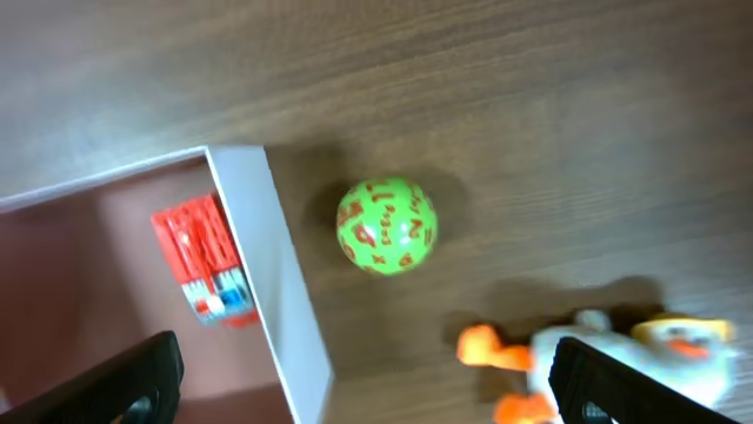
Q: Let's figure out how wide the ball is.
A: 6.3 cm
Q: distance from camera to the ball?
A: 22.8 cm
